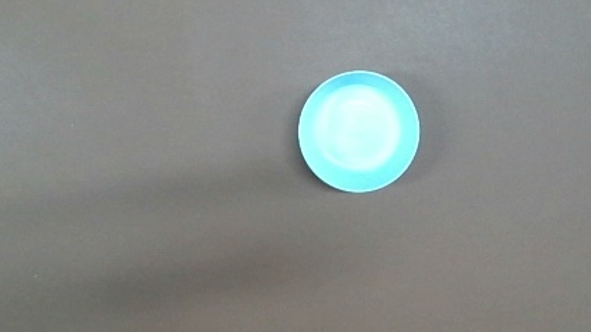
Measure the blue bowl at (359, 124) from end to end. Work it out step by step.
Physical span ≈ 12.6 cm
Endpoints: (358, 71), (358, 192)
Span in the image = 192 − 71 = 121 px
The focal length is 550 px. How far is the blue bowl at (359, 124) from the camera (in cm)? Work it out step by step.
Distance from the camera = focal length × physical span / span in the image = 550 × 12.6 / 121 = 57.3 cm
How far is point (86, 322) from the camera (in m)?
0.625
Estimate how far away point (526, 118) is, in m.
0.575
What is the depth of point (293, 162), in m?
0.586
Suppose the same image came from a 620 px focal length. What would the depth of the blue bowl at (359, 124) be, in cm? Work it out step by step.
Distance from the camera = focal length × physical span / span in the image = 620 × 12.6 / 121 = 64.6 cm
